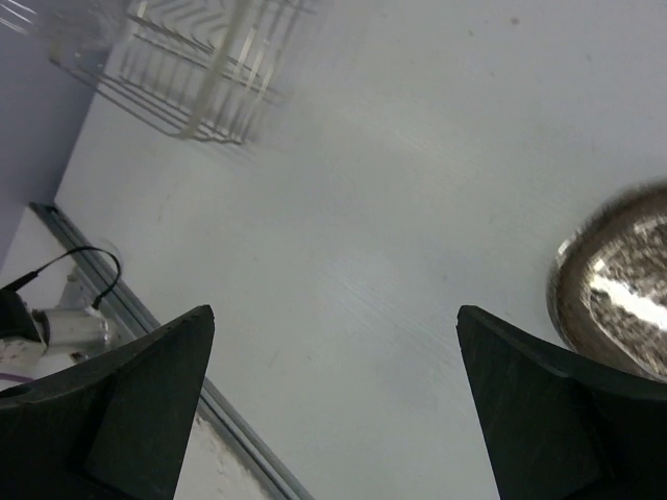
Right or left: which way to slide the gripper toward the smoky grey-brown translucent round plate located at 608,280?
Right, judging by the image.
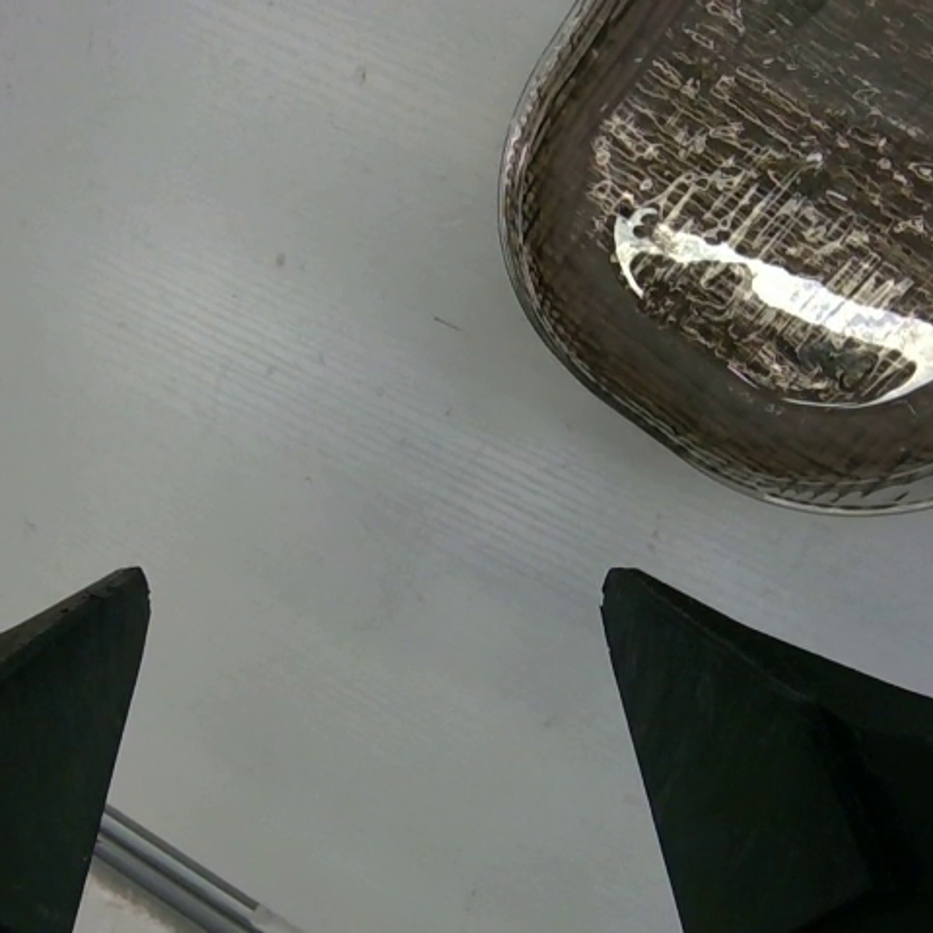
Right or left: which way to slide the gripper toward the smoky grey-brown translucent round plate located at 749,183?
Right, judging by the image.
